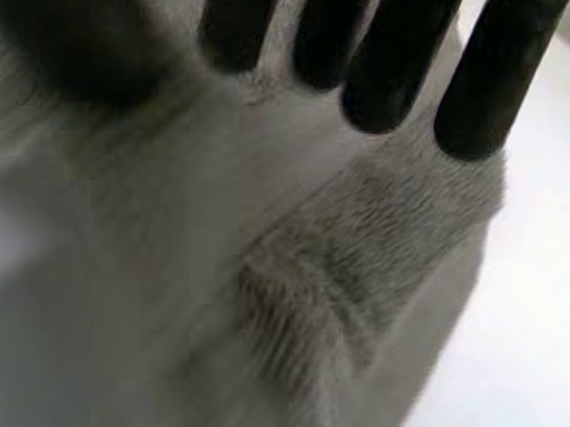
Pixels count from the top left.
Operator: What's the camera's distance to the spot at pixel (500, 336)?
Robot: From the viewpoint of this photo, the spot at pixel (500, 336) is 0.240 m away.
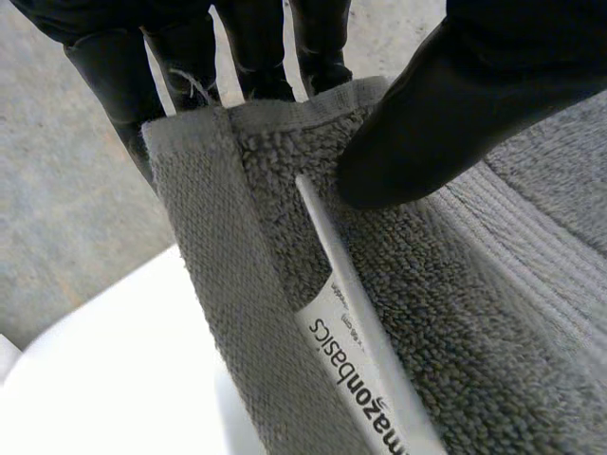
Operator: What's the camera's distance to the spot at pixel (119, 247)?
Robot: From the viewpoint of this photo, the spot at pixel (119, 247) is 0.520 m away.
